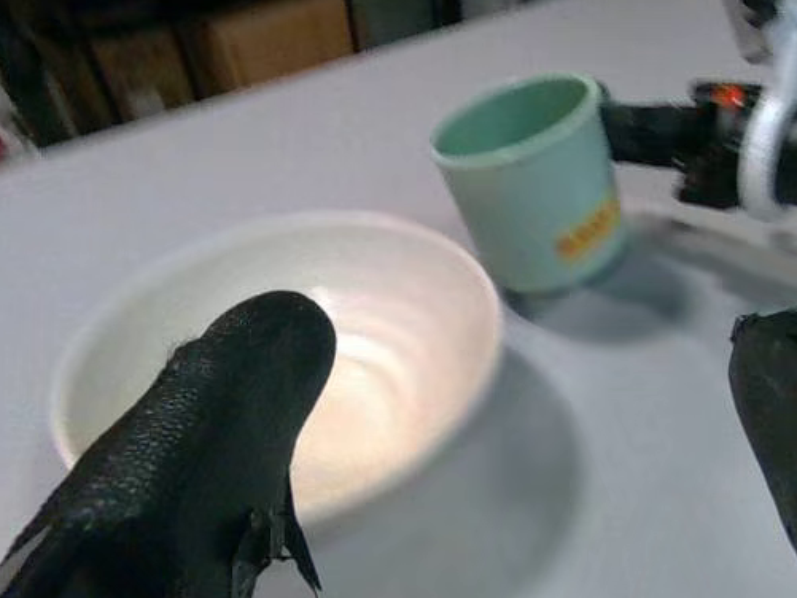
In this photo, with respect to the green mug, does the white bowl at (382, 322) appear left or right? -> left
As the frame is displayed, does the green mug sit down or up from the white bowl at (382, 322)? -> up
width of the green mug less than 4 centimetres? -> no
